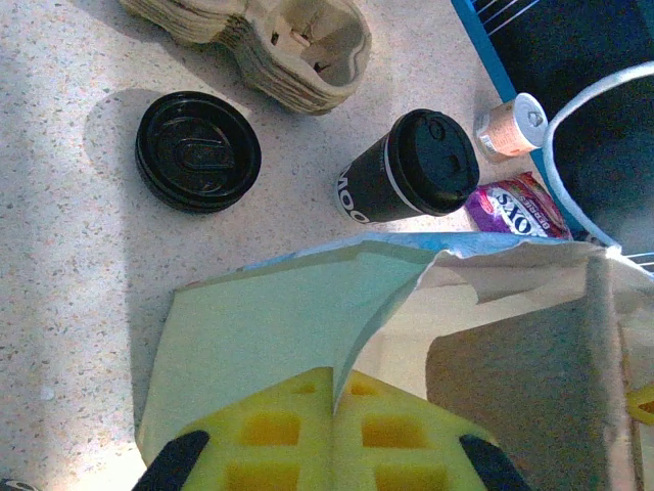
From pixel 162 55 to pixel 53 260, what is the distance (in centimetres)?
18.7

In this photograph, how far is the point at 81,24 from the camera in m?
0.302

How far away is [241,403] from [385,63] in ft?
1.574

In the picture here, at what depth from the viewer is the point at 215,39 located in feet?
1.013

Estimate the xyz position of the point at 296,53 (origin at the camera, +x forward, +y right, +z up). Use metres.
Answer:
(0.358, -0.027, 0.173)

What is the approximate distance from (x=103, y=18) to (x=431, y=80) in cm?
37.7

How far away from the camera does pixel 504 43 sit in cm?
61.6

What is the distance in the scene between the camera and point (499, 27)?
0.609 metres

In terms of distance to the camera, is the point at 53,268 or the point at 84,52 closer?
the point at 53,268

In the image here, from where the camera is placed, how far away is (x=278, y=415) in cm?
7.0

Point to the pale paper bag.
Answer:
[266,327]

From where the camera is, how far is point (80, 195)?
0.923 ft

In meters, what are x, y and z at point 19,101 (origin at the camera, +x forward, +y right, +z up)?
(0.272, -0.212, 0.099)

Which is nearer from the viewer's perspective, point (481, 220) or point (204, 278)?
point (204, 278)

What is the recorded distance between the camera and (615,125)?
1.869ft

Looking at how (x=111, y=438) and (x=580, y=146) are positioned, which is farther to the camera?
(x=580, y=146)

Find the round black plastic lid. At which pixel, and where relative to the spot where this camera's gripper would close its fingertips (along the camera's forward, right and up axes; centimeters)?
(197,151), offset (21.3, -10.1, 10.6)

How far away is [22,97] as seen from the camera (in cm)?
27.3

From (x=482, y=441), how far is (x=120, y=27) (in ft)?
1.245
